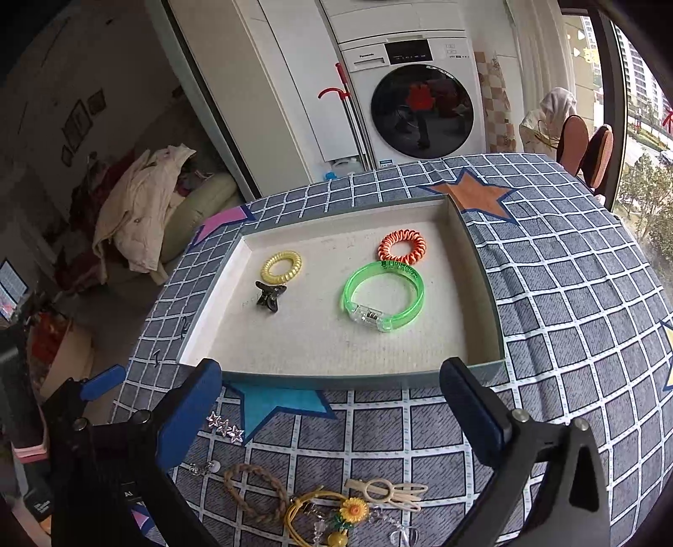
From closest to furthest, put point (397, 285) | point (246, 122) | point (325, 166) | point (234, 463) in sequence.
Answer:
point (234, 463) < point (397, 285) < point (246, 122) < point (325, 166)

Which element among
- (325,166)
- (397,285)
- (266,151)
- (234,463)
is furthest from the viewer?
(325,166)

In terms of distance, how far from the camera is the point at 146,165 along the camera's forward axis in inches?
37.83

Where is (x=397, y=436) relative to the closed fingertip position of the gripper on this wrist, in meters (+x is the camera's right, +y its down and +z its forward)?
(0.047, 0.070, 0.029)

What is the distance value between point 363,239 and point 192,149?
47.55 inches

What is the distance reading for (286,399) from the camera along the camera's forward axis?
20.5 cm

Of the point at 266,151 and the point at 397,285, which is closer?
the point at 397,285

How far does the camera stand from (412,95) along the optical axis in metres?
0.885

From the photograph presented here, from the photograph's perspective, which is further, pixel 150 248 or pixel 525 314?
pixel 150 248

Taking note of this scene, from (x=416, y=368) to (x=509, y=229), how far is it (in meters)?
0.208

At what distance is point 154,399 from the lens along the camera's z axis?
0.813 ft

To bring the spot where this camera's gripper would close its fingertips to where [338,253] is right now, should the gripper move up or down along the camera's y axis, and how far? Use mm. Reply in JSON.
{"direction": "up", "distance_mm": 77}

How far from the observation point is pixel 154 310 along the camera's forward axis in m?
0.372

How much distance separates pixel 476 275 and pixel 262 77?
0.999 m

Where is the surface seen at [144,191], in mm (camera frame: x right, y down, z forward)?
(-826, -428, 882)

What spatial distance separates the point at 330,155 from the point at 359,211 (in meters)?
1.125

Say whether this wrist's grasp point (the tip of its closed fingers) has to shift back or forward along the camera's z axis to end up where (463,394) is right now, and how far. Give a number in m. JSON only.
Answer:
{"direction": "back", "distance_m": 0.048}

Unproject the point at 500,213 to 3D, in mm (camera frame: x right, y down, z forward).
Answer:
(220, -95, 271)

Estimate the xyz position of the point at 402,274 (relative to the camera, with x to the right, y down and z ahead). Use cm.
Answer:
(7.2, -1.3, 25.0)

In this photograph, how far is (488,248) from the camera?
240 mm

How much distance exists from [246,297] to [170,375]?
14.2cm

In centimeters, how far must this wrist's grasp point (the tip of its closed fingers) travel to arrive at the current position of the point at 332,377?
4.7

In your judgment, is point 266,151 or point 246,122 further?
point 266,151

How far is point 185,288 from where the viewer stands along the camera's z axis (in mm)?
387

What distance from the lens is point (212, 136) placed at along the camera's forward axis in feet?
3.040

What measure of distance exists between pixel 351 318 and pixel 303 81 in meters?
1.239

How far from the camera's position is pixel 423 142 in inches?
41.39
